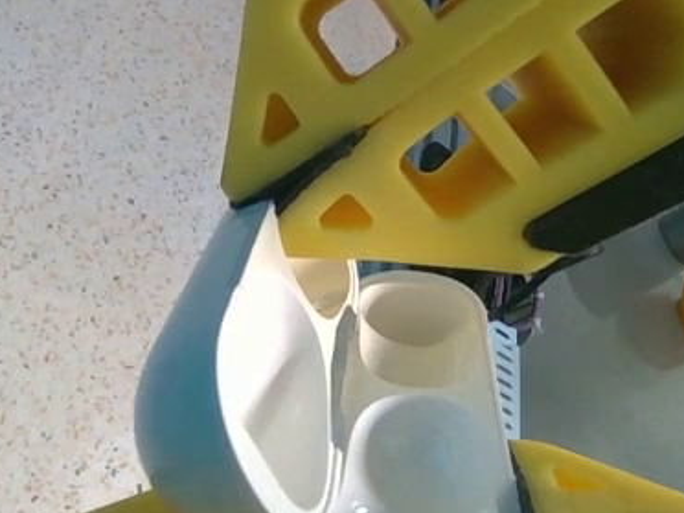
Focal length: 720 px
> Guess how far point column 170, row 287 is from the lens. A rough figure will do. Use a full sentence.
The estimated depth of point column 170, row 287 from the camera is 39 cm.
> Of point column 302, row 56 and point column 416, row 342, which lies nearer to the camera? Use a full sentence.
Between point column 416, row 342 and point column 302, row 56, the nearer to the camera turns out to be point column 302, row 56.
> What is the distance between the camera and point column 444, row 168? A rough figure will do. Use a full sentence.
From where the picture was taken, point column 444, row 168 is about 9 cm away.
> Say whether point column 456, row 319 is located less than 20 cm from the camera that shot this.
yes
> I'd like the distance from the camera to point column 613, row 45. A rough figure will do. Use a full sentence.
Measured from the camera, point column 613, row 45 is 7 cm away.
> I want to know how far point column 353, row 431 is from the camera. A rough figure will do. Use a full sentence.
In camera coordinates, point column 353, row 431 has a depth of 8 cm.
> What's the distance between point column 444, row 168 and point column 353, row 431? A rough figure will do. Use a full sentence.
A string stretched from point column 444, row 168 to point column 353, row 431 would measure 3 cm.
